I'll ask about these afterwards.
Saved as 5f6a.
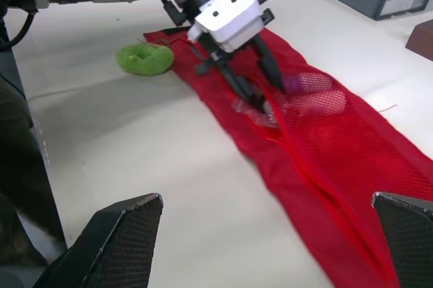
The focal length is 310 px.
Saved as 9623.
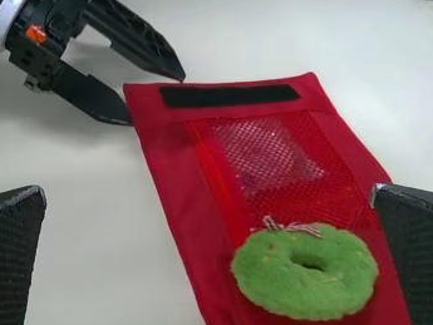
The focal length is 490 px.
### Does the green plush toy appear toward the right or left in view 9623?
Right

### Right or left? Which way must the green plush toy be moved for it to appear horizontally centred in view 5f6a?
Right

